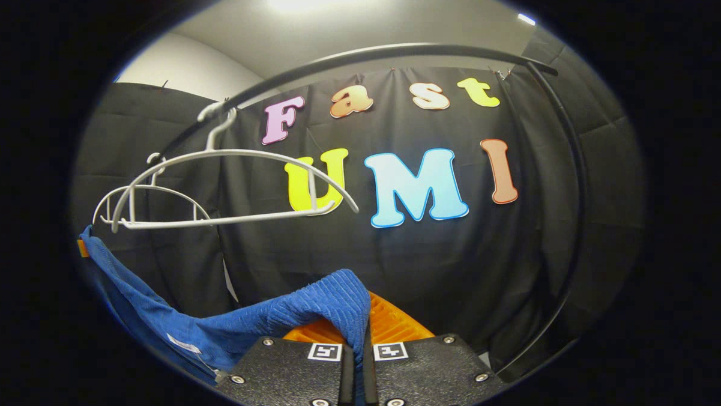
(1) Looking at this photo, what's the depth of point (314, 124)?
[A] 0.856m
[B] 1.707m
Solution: [A] 0.856m
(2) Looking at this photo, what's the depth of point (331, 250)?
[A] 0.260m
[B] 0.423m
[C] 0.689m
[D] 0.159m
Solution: [C] 0.689m
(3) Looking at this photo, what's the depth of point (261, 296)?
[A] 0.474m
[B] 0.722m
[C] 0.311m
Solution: [B] 0.722m
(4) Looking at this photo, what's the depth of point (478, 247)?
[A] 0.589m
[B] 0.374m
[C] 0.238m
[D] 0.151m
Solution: [A] 0.589m
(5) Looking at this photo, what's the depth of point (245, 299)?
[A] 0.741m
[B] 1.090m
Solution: [A] 0.741m
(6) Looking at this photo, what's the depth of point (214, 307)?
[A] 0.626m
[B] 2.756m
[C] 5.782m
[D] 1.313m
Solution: [A] 0.626m
